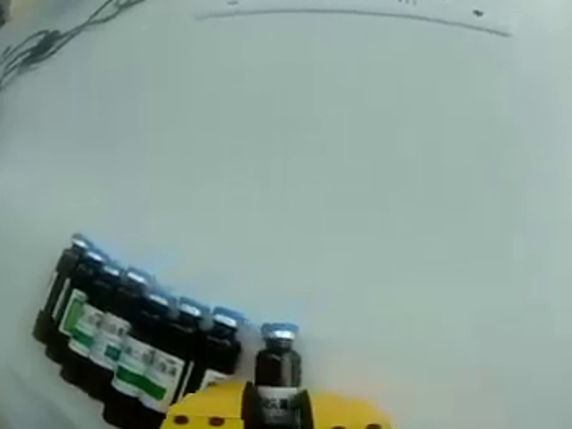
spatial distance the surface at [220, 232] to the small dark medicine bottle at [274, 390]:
8.8 centimeters
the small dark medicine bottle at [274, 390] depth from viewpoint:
10.6 centimeters
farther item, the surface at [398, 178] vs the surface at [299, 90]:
The surface at [299, 90]
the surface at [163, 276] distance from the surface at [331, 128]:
12.1 centimeters
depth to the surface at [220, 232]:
17.2 centimeters
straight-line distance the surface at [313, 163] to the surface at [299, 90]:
6.1 centimeters
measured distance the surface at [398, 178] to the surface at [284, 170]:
5.9 centimeters
